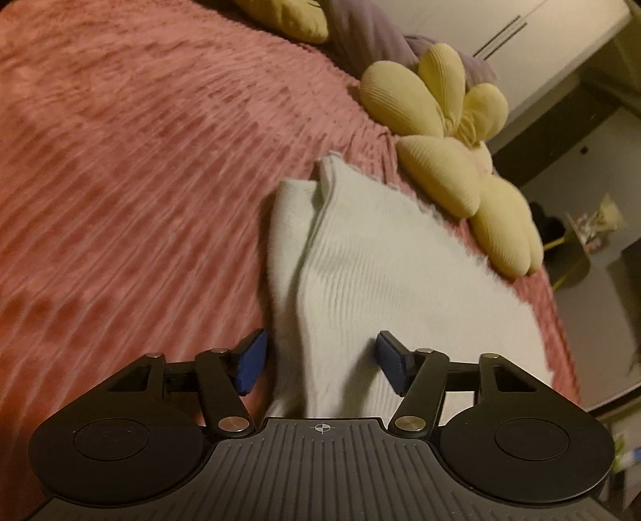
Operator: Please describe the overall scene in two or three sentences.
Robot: The photo shows a surface covered with a ribbed, coral-pink fabric, on which a white ribbed knit item lies in front of a two-jawed gripper. Yellow and purple cushions rest towards the top of the surface. A white cabinet and part of a room are visible in the background.
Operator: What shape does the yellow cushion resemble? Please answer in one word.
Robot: Flower
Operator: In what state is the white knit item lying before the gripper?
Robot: Folded over
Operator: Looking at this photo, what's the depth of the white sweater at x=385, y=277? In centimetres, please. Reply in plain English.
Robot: Roughly 19 cm.
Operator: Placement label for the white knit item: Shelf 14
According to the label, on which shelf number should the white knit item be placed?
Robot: The white knit item should be placed on shelf 14.
